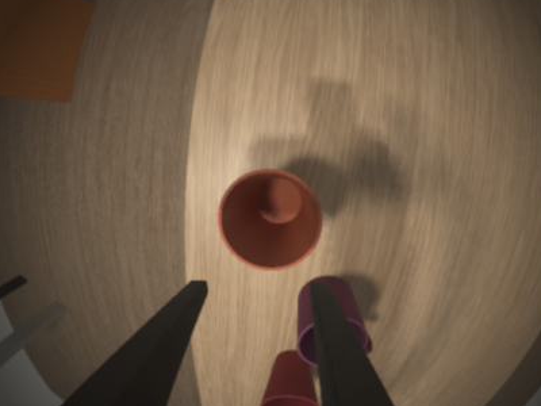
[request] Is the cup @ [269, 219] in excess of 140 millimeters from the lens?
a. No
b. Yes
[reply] b. Yes
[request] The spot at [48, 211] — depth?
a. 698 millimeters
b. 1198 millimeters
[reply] b. 1198 millimeters
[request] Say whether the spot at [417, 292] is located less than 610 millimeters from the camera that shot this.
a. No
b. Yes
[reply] b. Yes
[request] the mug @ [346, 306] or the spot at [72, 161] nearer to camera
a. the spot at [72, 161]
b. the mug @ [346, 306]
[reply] b. the mug @ [346, 306]
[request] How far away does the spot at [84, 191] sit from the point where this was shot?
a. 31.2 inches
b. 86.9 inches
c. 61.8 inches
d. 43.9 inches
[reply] d. 43.9 inches
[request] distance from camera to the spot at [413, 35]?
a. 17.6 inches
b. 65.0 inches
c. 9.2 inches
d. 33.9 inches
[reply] c. 9.2 inches
